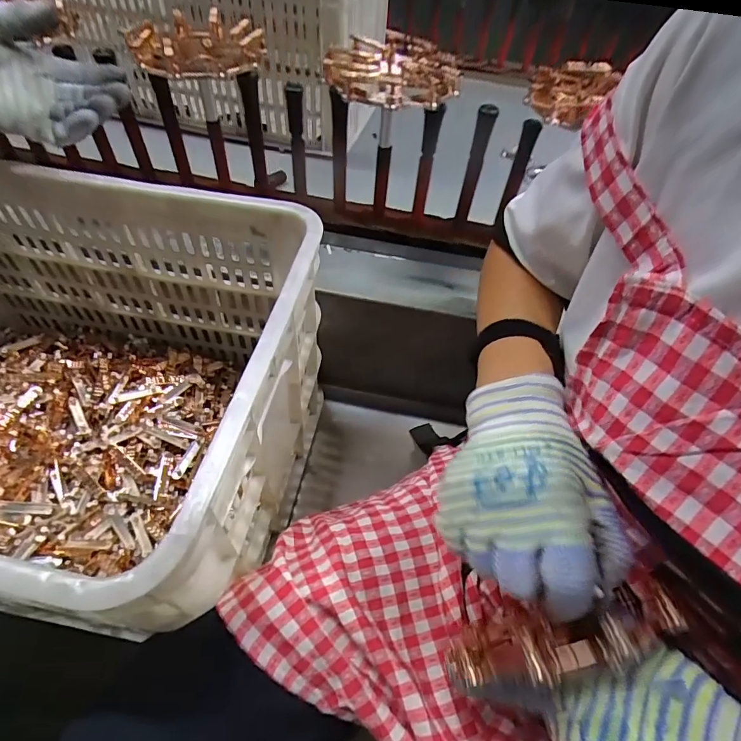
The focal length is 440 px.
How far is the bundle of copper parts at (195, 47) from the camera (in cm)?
45.1
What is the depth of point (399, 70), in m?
0.410
